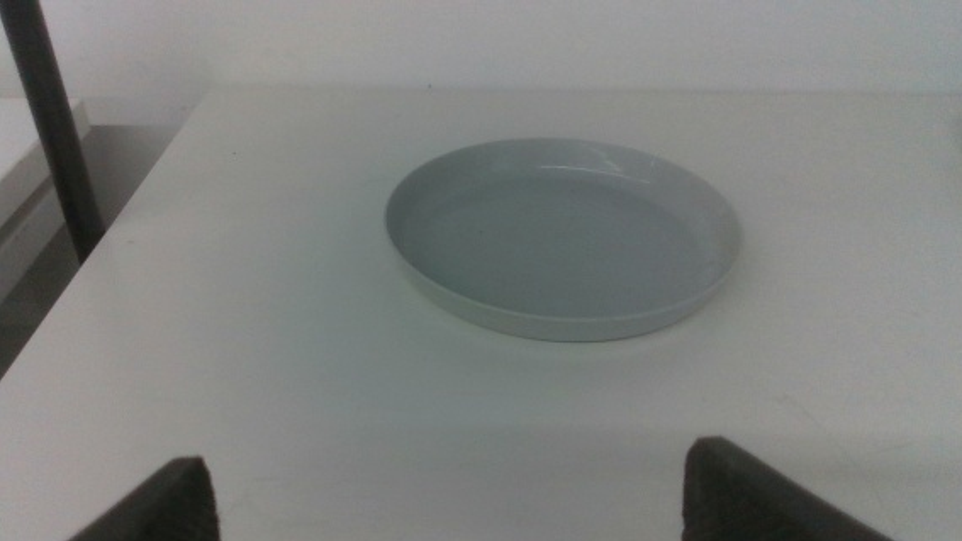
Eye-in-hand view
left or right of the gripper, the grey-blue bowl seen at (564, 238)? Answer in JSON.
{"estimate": "right"}
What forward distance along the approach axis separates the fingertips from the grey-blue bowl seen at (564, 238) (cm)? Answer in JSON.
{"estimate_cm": 30.6}
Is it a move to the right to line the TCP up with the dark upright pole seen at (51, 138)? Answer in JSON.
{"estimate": false}
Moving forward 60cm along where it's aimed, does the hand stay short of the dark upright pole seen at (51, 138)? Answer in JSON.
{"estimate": false}
